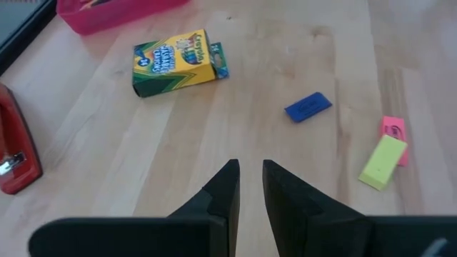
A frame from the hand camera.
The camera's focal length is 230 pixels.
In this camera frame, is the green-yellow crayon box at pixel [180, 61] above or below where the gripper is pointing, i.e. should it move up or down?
I'd say up.

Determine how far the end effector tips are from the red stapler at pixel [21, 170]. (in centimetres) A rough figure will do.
approx 27 cm

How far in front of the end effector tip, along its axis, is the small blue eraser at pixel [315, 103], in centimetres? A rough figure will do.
Roughly 15 cm.

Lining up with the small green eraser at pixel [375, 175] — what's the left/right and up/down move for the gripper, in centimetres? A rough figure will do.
I'd say 12 cm to the right and 5 cm down.

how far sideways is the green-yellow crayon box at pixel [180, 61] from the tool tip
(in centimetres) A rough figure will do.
I'd say 7 cm to the left.

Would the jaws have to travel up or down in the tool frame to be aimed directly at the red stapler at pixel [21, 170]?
For pointing at the red stapler at pixel [21, 170], the required vertical shift in the gripper frame is down.

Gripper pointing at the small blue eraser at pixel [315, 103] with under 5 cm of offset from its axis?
no

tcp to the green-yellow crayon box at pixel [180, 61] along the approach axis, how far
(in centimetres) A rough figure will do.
Roughly 20 cm ahead of the tips.

